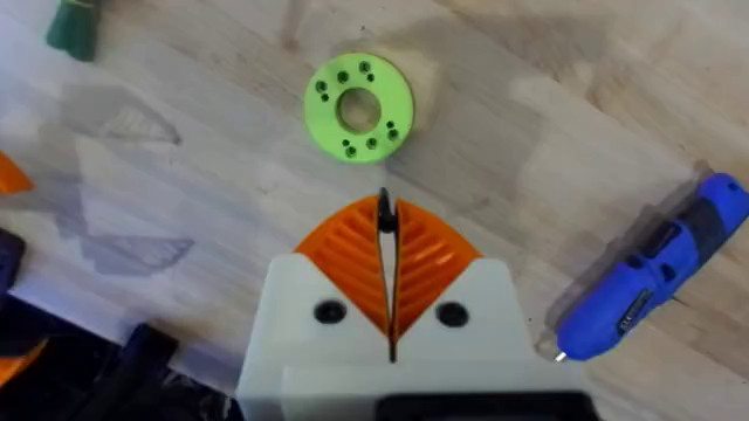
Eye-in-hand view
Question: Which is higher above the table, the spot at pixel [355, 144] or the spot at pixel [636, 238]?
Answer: spot at pixel [355, 144]

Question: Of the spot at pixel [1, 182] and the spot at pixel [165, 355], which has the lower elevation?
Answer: spot at pixel [165, 355]

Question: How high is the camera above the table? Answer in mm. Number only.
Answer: 371

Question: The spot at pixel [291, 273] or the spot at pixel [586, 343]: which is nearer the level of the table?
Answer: spot at pixel [586, 343]

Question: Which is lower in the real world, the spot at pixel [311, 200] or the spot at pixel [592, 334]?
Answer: spot at pixel [311, 200]

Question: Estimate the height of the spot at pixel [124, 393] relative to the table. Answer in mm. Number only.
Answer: 67

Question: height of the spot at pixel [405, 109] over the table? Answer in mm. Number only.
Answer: 20

